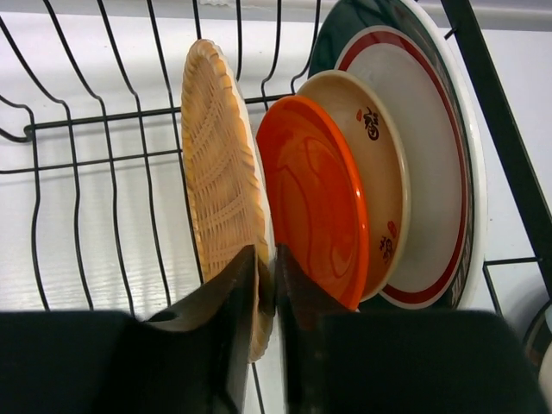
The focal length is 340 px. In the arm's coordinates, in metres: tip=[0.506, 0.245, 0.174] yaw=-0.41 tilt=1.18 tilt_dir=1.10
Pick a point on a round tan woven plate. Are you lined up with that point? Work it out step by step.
Round tan woven plate: at (227, 194)
Going straight down, the gripper lands at: (265, 253)
Gap right in the image ≈ -0.018 m
Gap up in the image ≈ 0.039 m
Image right, in the arm's axes = (cos(yaw), sin(yaw)) = (cos(-0.41), sin(-0.41)) = (0.917, -0.399)
Image up, in the arm's axes = (-sin(yaw), cos(yaw)) = (0.399, 0.917)
Move = gap right · image right + gap up · image up = -0.018 · (0.917, -0.399) + 0.039 · (0.399, 0.917) = (-0.001, 0.043) m
New position = tip + move = (0.506, 0.245) + (-0.001, 0.043) = (0.505, 0.288) m
Distance to move = √((-0.001)² + 0.043²) = 0.043 m
Lined up (within 0.02 m)? 0.043 ≥ 0.02, so no
